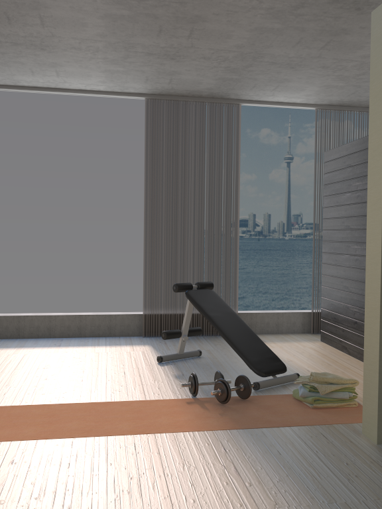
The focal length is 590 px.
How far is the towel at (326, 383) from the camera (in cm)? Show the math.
Edge pixels: (294, 382), (358, 382)
Physical span ≈ 46.6 cm
Apparent span = 358 - 294 = 64 px
Distance from the camera = focal length · physical span / apparent span = 590 · 46.6 / 64 = 429.6 cm
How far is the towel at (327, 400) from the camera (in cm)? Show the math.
Edge pixels: (292, 395), (355, 400)
Physical span ≈ 45.0 cm
Apparent span = √((355 - 292)² + (400 - 395)²) = 63 px
Distance from the camera = focal length · physical span / apparent span = 590 · 45.0 / 63 = 421.4 cm
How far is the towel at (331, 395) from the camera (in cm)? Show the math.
Edge pixels: (298, 390), (354, 397)
Physical span ≈ 41.0 cm
Apparent span = √((354 - 298)² + (397 - 390)²) = 56 px
Distance from the camera = focal length · physical span / apparent span = 590 · 41.0 / 56 = 432.0 cm
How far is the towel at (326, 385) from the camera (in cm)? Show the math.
Edge pixels: (295, 381), (356, 387)
Physical span ≈ 44.3 cm
Apparent span = √((356 - 295)² + (387 - 381)²) = 61 px
Distance from the camera = focal length · physical span / apparent span = 590 · 44.3 / 61 = 428.5 cm
